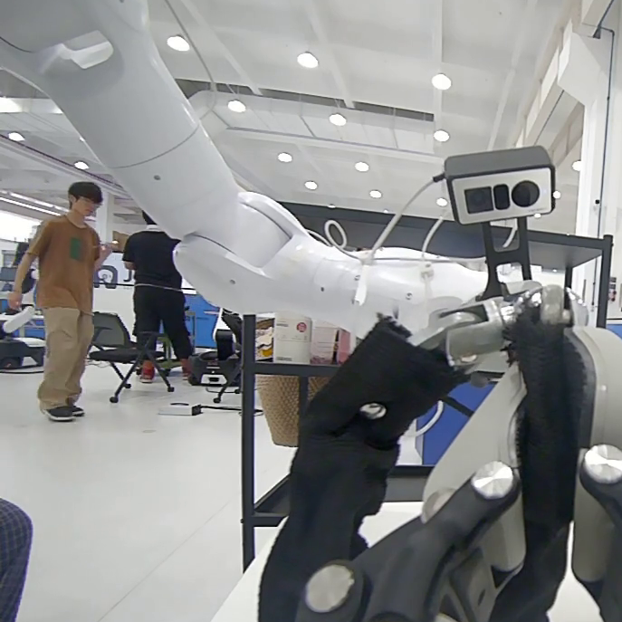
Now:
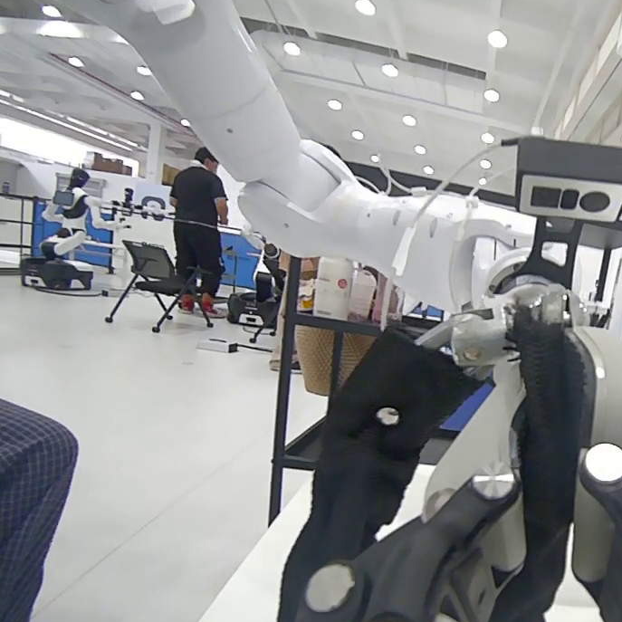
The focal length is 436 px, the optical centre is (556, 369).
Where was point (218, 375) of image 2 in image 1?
[182, 439]
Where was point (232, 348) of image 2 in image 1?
[195, 410]
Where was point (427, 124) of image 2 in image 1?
[380, 168]
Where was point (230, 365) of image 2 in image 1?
[194, 428]
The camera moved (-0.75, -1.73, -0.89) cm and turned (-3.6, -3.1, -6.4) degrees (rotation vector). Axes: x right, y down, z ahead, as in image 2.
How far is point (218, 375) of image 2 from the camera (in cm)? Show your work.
Same point in image 1: (182, 439)
Lens distortion: small
Without the rotation = (182, 439) rotated by (3.6, 3.1, 6.4) degrees = (219, 370)
Disparity in y = 370 - 375 = -5 px, too small to triangulate
Depth by eye: about 293.9 cm
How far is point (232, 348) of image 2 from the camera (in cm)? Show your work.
Same point in image 1: (195, 410)
Lens distortion: small
Without the rotation = (195, 410) rotated by (3.6, 3.1, 6.4) degrees = (233, 344)
Disparity in y = 344 - 348 = -4 px, too small to triangulate
Depth by eye: about 369.9 cm
